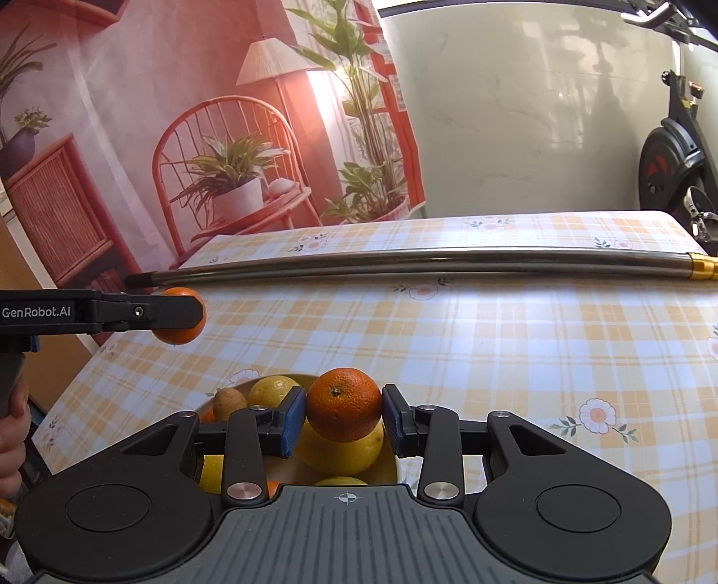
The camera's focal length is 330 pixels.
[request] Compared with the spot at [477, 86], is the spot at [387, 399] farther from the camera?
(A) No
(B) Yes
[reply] A
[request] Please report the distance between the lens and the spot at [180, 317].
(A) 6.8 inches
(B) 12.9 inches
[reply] A
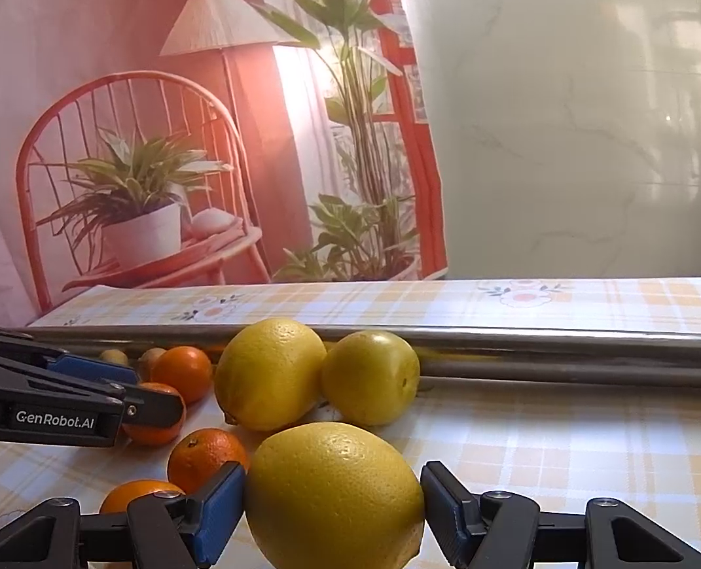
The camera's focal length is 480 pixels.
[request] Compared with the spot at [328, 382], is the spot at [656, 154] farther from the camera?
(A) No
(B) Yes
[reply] B
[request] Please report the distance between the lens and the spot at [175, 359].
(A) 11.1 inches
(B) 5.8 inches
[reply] A
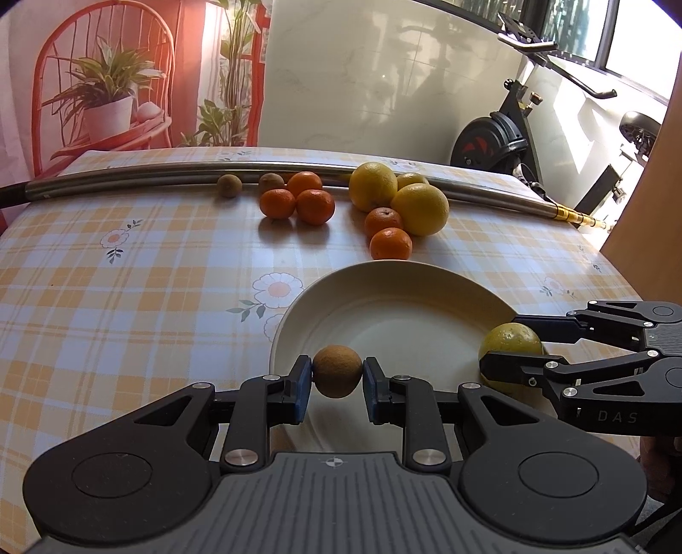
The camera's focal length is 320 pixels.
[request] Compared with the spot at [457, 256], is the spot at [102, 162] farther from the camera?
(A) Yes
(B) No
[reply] A
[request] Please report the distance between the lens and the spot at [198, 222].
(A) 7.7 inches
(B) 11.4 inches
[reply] B
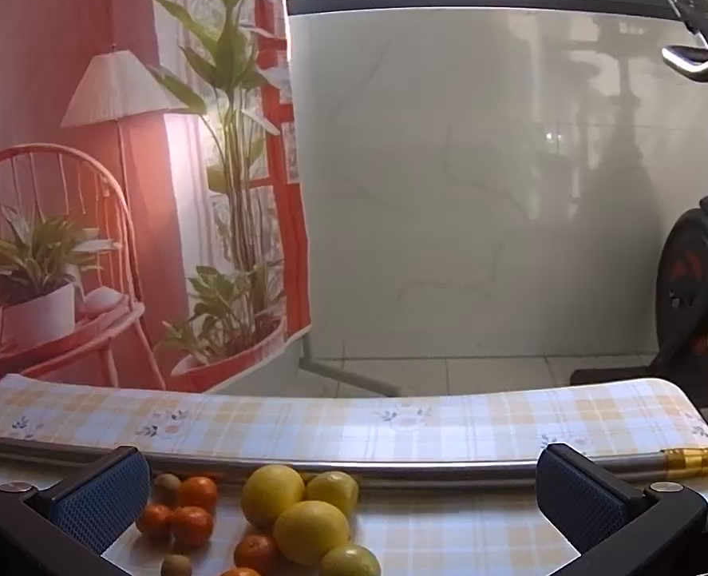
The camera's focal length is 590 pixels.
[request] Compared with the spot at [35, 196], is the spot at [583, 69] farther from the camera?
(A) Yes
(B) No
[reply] A
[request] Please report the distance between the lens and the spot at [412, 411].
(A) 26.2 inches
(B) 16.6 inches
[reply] A
